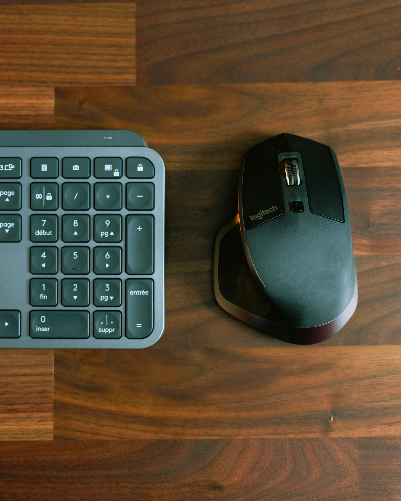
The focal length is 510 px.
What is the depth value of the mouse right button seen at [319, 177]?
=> 30.9 cm.
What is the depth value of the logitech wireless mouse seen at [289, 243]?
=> 29.6 cm.
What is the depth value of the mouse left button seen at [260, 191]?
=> 30.6 cm.
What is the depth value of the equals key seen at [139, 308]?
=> 30.4 cm.
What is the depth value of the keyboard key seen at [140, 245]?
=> 30.4 cm.
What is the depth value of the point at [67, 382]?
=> 32.7 cm.
